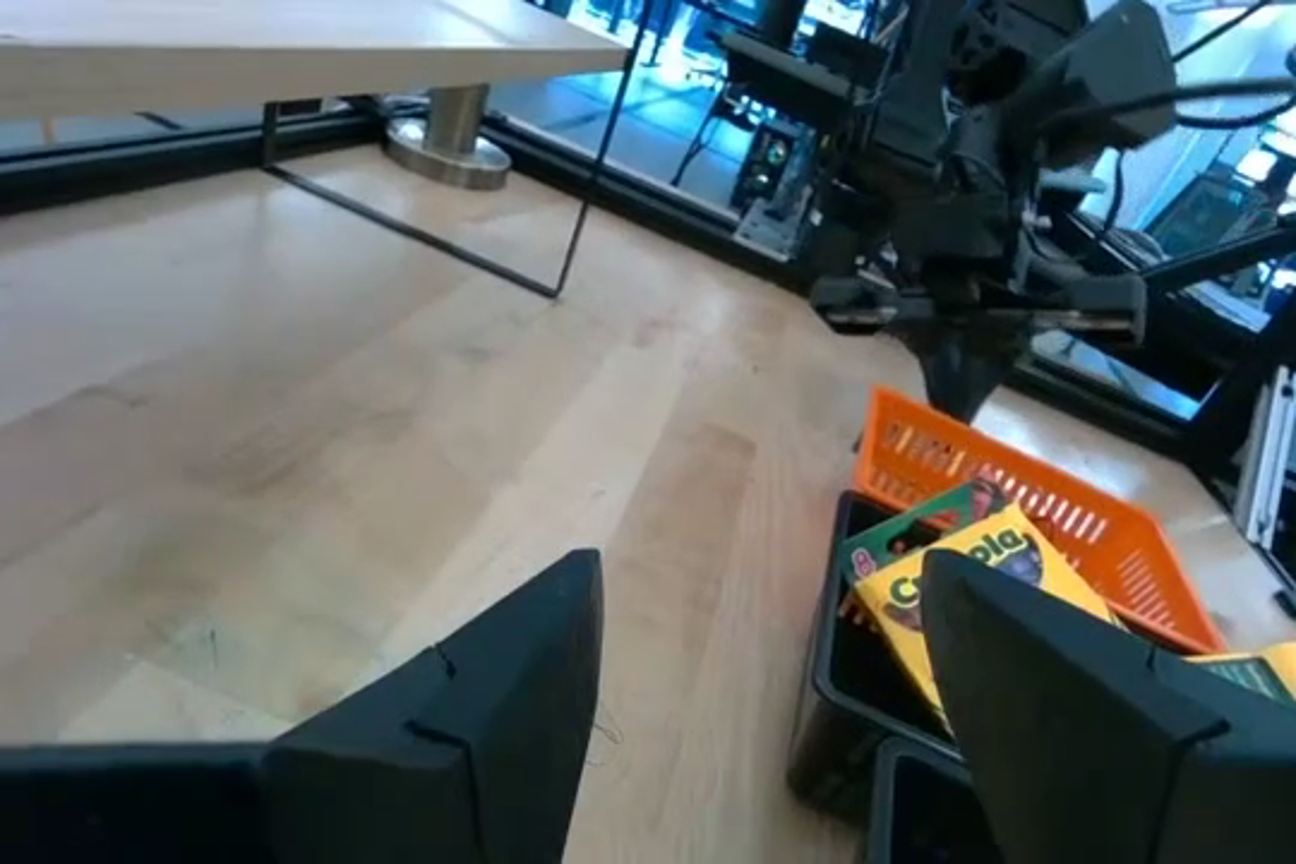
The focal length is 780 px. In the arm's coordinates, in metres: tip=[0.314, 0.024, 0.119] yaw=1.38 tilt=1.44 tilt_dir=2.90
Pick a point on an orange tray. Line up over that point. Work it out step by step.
Orange tray: pixel (925, 454)
Going straight down, the gripper lands: below the image
Offset right in the image ~ 0.140 m
Offset up in the image ~ 0.250 m
Image right, in the arm's axes = (cos(yaw), sin(yaw)) = (cos(1.38), sin(1.38)) = (0.190, 0.982)
Image up, in the arm's axes = (-sin(yaw), cos(yaw)) = (-0.982, 0.190)
Move = offset right * image right + offset up * image up = 0.140 * (0.190, 0.982) + 0.250 * (-0.982, 0.190) = (-0.219, 0.185) m
Goal = tip + move = (0.314, 0.024) + (-0.219, 0.185) = (0.095, 0.209) m
Distance to move = sqrt((-0.219)**2 + 0.185**2) = 0.287 m
Lined up to begin with (within 0.02 m)? 0.287 >= 0.02, so no
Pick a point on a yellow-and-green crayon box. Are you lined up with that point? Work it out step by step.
Yellow-and-green crayon box: pixel (999, 541)
Going straight down, the gripper lands: below the image
Offset right in the image ~ 0.121 m
Offset up in the image ~ 0.133 m
Image right, in the arm's axes = (cos(yaw), sin(yaw)) = (cos(1.38), sin(1.38)) = (0.190, 0.982)
Image up, in the arm's axes = (-sin(yaw), cos(yaw)) = (-0.982, 0.190)
Move = offset right * image right + offset up * image up = 0.121 * (0.190, 0.982) + 0.133 * (-0.982, 0.190) = (-0.108, 0.144) m
Goal = tip + move = (0.314, 0.024) + (-0.108, 0.144) = (0.206, 0.168) m
Distance to move = sqrt((-0.108)**2 + 0.144**2) = 0.180 m
Lined up (within 0.02 m)? 0.180 >= 0.02, so no
